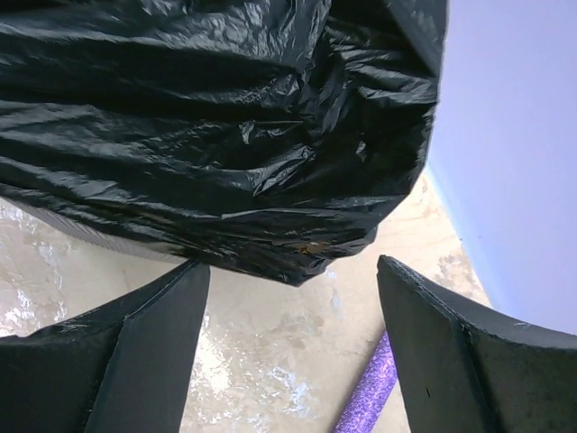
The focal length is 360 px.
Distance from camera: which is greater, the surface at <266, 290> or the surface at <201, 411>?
the surface at <266, 290>
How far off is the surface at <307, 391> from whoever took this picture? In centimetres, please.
42 cm
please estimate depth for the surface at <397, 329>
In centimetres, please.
12 cm
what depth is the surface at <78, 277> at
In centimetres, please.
35 cm
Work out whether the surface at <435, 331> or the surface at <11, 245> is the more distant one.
the surface at <11, 245>
